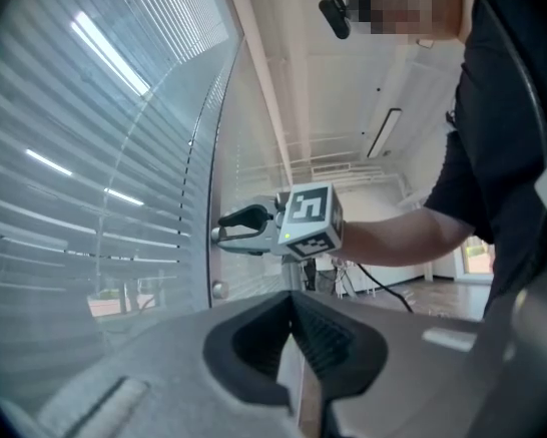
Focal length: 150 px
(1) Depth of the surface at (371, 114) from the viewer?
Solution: ~2.068 meters.
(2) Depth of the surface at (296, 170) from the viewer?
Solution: ~3.479 meters.
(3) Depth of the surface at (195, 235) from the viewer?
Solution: ~0.248 meters.
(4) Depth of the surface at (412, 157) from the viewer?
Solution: ~2.502 meters.
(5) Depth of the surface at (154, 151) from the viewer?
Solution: ~0.179 meters.
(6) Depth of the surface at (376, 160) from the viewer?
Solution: ~3.033 meters.
